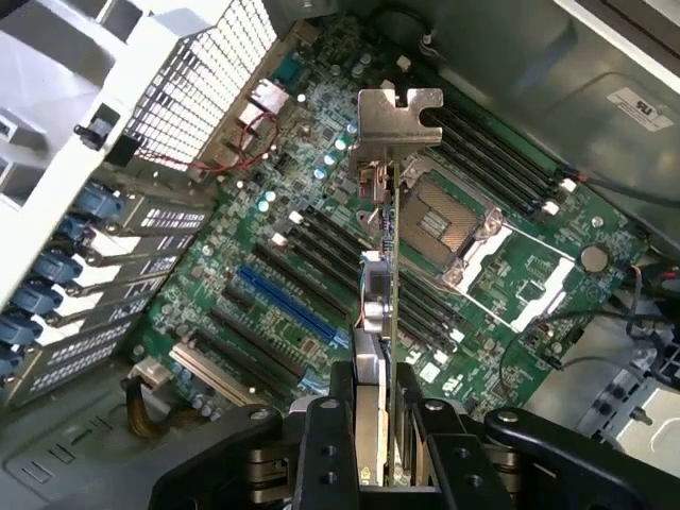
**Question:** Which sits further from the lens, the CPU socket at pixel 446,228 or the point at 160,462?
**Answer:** the CPU socket at pixel 446,228

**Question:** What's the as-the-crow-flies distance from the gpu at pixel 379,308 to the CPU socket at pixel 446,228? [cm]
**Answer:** about 18.0 cm

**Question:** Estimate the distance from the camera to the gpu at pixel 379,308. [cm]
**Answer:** about 15.4 cm

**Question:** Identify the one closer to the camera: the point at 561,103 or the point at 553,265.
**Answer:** the point at 561,103

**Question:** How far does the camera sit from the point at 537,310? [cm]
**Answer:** about 26.9 cm

